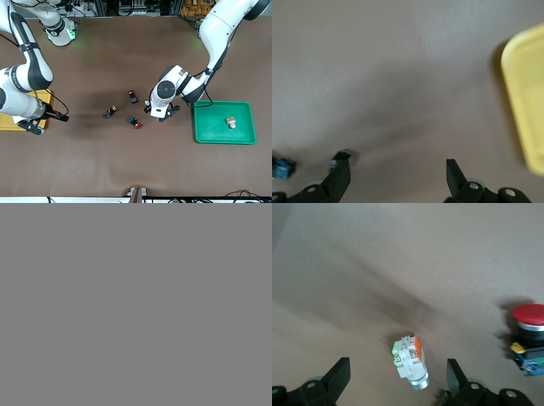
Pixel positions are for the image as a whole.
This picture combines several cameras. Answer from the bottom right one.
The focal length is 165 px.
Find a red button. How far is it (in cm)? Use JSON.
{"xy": [531, 332], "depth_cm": 17.2}
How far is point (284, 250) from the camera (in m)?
0.19
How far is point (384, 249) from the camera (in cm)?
18.2
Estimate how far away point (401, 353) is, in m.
0.18
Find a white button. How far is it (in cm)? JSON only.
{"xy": [410, 361], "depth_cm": 18.6}
